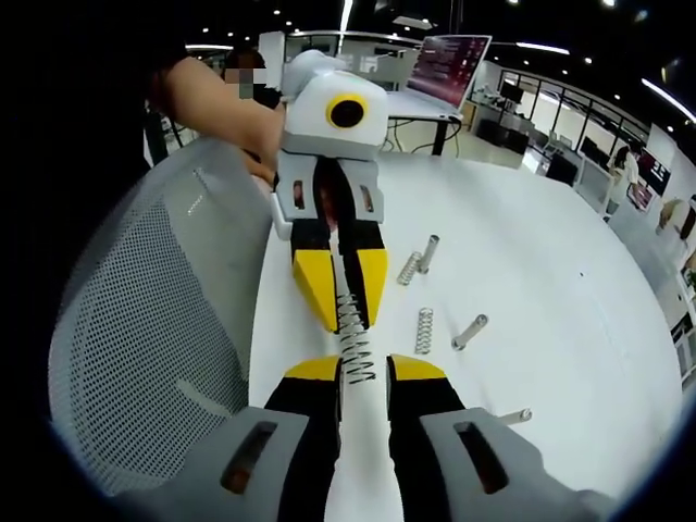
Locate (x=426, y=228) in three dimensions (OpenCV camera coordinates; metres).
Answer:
(0.113, -0.044, 0.363)

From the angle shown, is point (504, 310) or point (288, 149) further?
point (504, 310)

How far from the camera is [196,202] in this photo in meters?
0.217

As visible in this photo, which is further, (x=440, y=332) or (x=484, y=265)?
(x=484, y=265)

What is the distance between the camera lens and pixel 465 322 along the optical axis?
244 mm

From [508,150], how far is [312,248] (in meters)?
5.456

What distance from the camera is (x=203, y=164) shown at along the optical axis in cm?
23.2

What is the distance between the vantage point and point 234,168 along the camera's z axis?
29.1cm

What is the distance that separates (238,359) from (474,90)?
6.413m

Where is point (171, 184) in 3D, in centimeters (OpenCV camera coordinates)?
(-20.3, -7.8, 18.2)

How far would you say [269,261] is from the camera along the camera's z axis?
0.292 metres

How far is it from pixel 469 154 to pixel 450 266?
3.565 metres

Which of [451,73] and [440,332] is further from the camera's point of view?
[451,73]

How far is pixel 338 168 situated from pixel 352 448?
0.236 m

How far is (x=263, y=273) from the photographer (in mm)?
277

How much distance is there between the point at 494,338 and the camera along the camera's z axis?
227mm

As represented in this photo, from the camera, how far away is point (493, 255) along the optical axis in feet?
1.085
